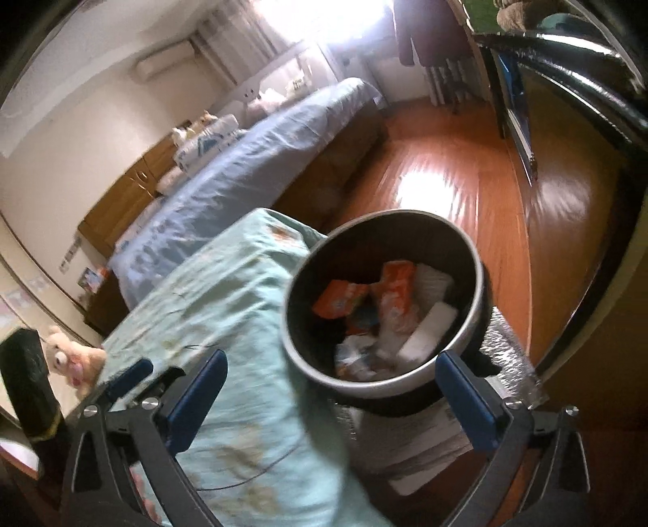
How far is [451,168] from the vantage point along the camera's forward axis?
104.1 centimetres

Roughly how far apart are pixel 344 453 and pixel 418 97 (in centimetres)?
259.2

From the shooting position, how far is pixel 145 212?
1.805 m

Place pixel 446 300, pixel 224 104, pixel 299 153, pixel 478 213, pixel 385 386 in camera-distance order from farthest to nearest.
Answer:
pixel 224 104, pixel 299 153, pixel 478 213, pixel 446 300, pixel 385 386

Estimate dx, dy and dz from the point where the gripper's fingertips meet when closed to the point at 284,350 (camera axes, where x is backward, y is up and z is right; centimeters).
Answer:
(-9.6, -3.0, -4.4)

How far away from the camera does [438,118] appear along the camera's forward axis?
1.465 metres

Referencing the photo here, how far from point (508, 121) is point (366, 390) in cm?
101.8

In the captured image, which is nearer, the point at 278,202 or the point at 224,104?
the point at 278,202

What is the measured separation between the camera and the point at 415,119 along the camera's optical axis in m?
1.605

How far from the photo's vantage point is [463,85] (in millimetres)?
1388

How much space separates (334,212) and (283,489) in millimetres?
1178

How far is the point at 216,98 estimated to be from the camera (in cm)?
239.2

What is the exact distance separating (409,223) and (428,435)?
30.7cm

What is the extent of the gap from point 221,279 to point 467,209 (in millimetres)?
901

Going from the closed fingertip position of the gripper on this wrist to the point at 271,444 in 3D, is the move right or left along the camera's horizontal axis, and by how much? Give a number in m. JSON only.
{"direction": "left", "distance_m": 0.045}

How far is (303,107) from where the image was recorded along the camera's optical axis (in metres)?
1.011

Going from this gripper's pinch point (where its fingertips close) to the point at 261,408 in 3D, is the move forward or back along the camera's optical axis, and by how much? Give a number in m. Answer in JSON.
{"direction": "forward", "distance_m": 0.049}

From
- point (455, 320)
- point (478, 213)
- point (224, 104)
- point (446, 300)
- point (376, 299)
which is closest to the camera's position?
point (455, 320)

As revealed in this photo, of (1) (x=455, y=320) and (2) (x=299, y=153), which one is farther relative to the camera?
(2) (x=299, y=153)

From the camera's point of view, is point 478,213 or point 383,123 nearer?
point 478,213

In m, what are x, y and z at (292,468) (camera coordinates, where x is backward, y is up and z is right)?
(-0.141, -0.136, -0.027)

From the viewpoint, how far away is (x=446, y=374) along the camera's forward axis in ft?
0.313

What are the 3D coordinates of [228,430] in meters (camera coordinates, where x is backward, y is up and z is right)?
(-0.176, -0.131, -0.088)

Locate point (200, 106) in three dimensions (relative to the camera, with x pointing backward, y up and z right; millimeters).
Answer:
(-2265, 2142, -1608)

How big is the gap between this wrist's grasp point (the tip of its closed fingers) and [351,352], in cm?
13.2

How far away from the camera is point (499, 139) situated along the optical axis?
1.017 m

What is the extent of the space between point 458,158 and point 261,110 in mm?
1722
